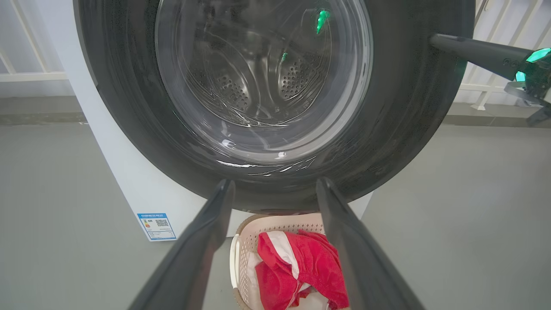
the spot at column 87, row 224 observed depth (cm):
56.9
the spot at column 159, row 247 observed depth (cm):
55.0
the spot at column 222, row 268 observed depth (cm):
50.6
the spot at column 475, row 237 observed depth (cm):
72.1
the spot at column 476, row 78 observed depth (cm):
128.4
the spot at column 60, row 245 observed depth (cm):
51.0
